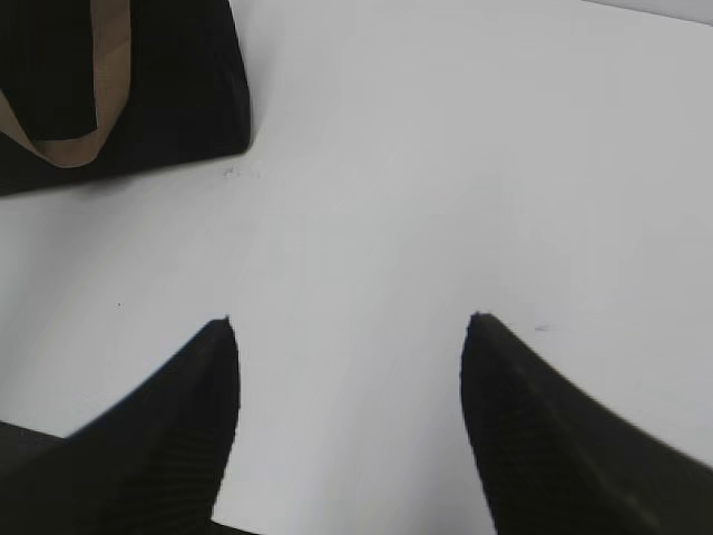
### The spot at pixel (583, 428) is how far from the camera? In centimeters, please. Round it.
8cm

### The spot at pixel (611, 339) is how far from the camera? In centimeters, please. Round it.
42cm

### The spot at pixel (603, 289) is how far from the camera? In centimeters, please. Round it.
44cm

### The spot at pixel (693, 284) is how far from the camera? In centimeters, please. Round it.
44cm

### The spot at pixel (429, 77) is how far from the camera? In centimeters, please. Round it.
54cm

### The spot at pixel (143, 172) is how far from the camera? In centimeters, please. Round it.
47cm

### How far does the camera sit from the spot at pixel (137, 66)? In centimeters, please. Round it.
40cm

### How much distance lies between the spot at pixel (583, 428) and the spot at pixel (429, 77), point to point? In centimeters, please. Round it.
50cm

